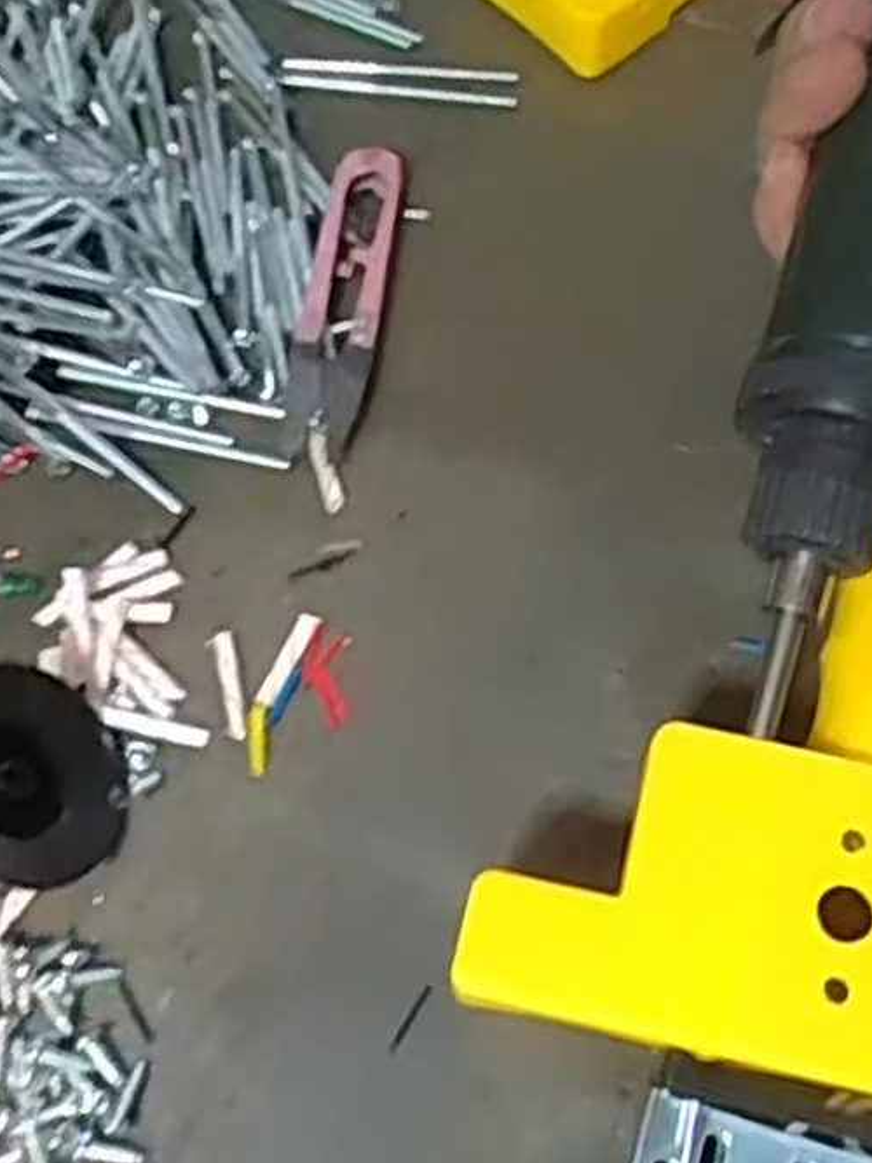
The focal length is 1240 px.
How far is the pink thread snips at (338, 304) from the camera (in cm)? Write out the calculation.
Endpoints: (387, 148), (332, 459)
Real size ≈ 8.6 cm
Size in pixels = sqrt((387 - 332)^2 + (459 - 148)^2) = 316 px
Depth = focal length * real size / size in pixels = 1240 * 8.6 / 316 = 33.7 cm
